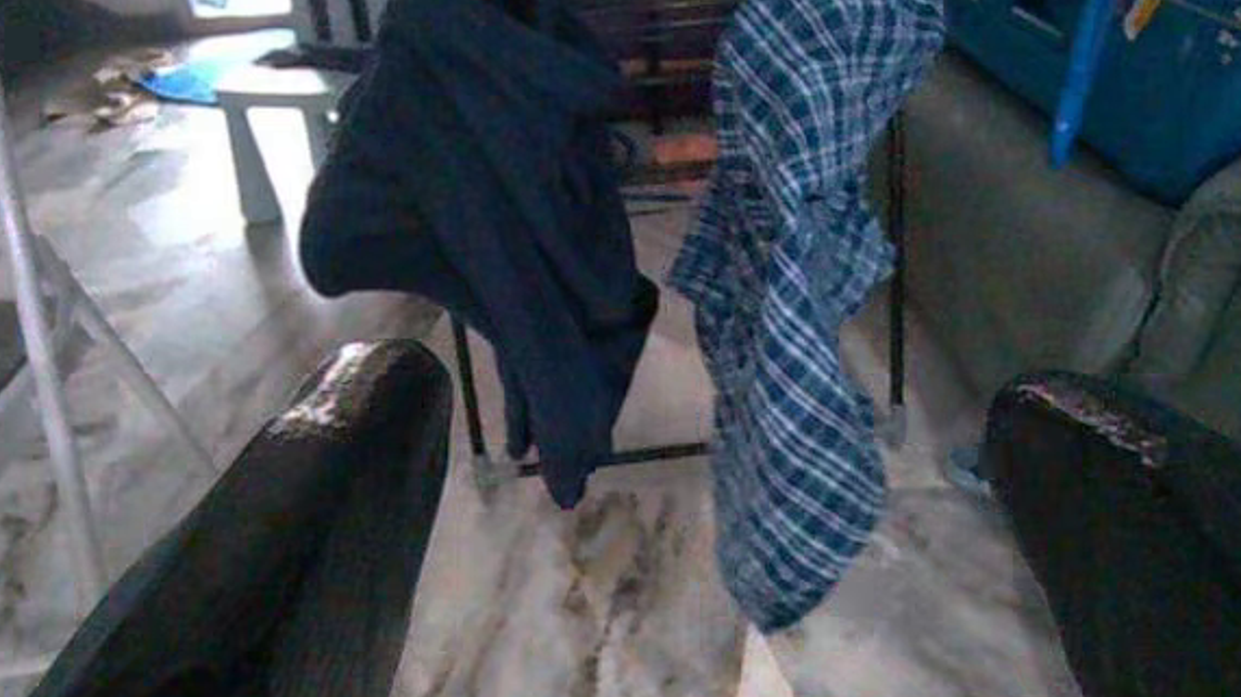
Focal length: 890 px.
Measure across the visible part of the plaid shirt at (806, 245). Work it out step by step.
True size ≈ 13.4 cm
Edges: (693, 231), (891, 256)
Apparent size = √((891 - 693)² + (256 - 231)²) = 200 px
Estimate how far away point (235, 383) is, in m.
1.335
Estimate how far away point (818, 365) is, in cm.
45.6
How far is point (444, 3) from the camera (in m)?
0.436
